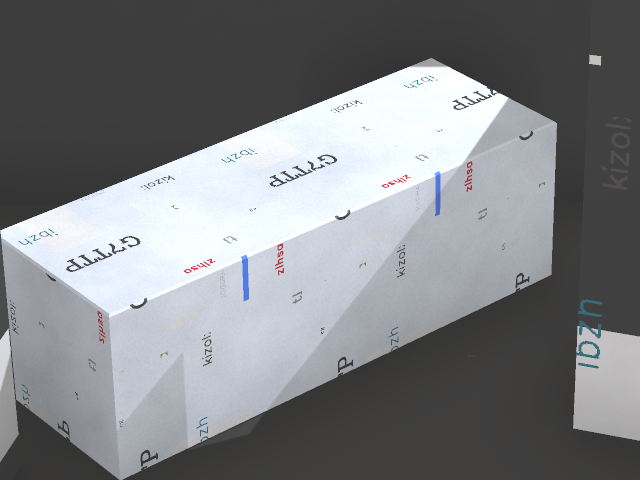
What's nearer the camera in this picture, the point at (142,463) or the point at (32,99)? That would be the point at (142,463).
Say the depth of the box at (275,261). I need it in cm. The camera is 89.0 centimeters from the box at (275,261).
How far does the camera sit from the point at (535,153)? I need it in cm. It's 95.9 centimeters away.
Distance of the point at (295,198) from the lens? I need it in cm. 91.3 centimeters or so.
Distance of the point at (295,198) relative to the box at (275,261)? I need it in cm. Straight line: 3.3 centimeters.
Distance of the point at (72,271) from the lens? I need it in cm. Approximately 87.3 centimeters.
